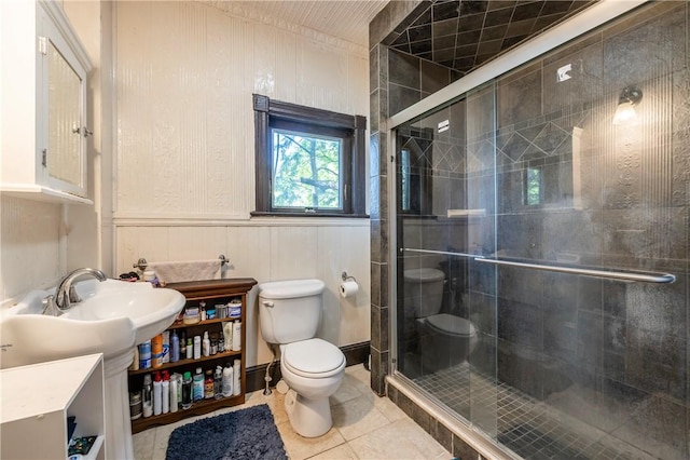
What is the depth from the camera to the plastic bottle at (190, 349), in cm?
163.8
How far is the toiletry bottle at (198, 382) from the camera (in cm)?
164.3
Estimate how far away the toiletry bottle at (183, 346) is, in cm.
163.8
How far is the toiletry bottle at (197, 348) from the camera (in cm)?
165.1
